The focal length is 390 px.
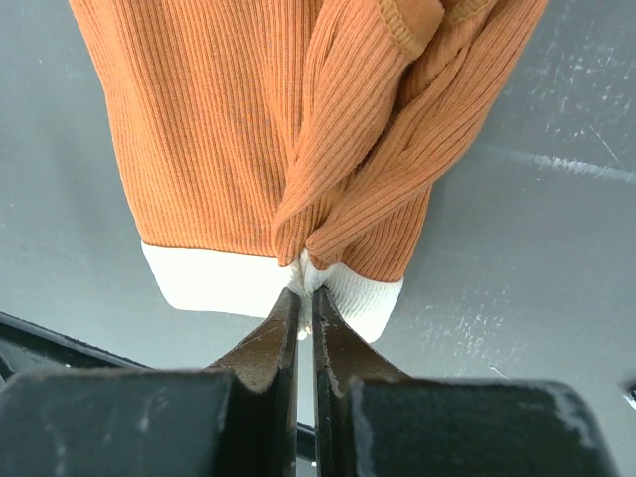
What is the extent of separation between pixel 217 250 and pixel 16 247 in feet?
0.529

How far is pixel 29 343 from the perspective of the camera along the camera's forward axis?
305 millimetres

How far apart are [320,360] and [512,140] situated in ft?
0.266

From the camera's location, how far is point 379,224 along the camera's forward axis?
0.121 metres

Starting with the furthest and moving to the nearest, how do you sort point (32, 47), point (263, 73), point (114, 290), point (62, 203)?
point (114, 290), point (62, 203), point (32, 47), point (263, 73)

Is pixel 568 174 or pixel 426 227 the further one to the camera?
pixel 426 227

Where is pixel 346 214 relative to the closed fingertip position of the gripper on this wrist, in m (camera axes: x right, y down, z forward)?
(0.012, -0.028, -0.035)

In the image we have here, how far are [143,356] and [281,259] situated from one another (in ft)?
0.559

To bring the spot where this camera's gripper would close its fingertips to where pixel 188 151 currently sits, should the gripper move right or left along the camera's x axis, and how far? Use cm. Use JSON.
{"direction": "left", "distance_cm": 4.0}

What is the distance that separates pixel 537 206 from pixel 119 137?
14.1 cm

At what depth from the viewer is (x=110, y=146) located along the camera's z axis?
0.525 ft

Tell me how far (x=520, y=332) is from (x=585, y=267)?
1.37 inches

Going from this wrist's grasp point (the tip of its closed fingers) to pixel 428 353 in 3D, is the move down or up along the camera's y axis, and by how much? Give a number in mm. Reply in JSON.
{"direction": "down", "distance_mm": 27}

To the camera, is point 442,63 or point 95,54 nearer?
point 442,63

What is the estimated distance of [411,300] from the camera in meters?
0.153

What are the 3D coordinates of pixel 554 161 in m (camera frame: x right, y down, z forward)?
(0.066, -0.023, 0.108)

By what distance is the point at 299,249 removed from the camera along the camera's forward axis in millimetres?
129

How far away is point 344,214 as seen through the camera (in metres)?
0.114

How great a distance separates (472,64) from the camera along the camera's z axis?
0.299 ft

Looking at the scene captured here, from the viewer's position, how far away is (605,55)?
0.092 meters

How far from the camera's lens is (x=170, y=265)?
161 millimetres

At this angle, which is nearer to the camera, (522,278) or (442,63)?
(442,63)

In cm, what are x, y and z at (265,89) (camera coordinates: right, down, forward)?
(-1.6, -4.6, 11.8)

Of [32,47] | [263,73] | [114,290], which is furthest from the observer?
[114,290]

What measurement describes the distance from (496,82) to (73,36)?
0.142 m

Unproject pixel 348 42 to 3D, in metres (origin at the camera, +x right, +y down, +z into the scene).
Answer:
(0.007, -0.047, 0.091)

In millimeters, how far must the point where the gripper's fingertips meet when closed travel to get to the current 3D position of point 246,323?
60
